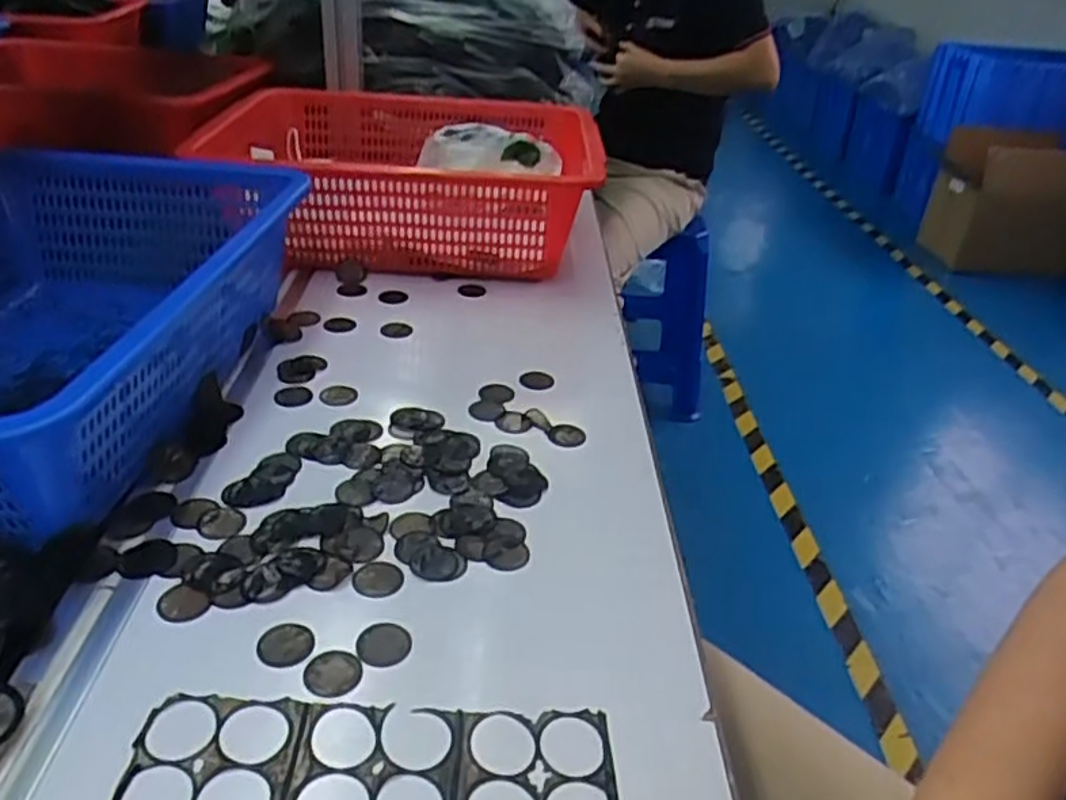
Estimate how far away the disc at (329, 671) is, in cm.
40.3
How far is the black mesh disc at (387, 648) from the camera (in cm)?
42.1
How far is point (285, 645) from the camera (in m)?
0.41
